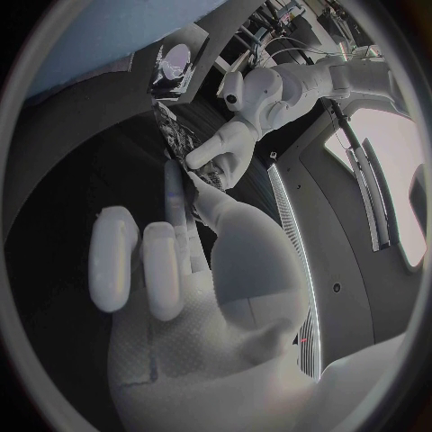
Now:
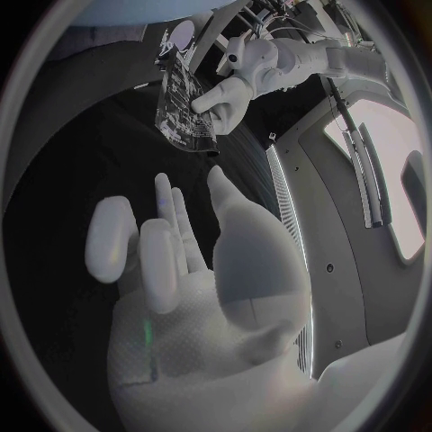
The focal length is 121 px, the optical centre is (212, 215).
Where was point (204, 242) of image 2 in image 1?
hidden
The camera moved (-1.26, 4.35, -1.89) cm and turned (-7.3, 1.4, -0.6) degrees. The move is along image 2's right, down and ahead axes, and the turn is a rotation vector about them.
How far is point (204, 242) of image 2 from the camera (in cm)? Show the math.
Same point in image 1: hidden, so can't triangulate
Depth by eye: about 60.9 cm
